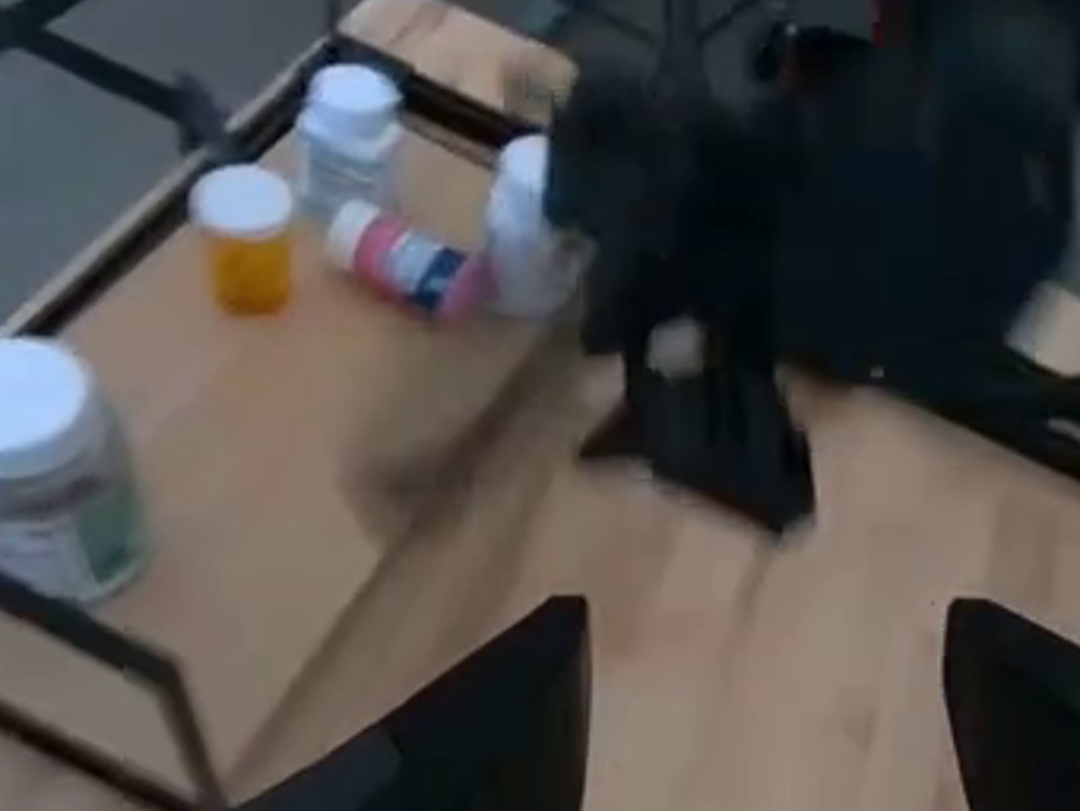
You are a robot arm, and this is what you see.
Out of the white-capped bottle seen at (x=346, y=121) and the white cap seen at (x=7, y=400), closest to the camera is the white cap.
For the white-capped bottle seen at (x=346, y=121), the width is 5.1 centimeters.
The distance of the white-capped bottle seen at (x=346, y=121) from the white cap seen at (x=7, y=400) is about 25.4 centimeters.
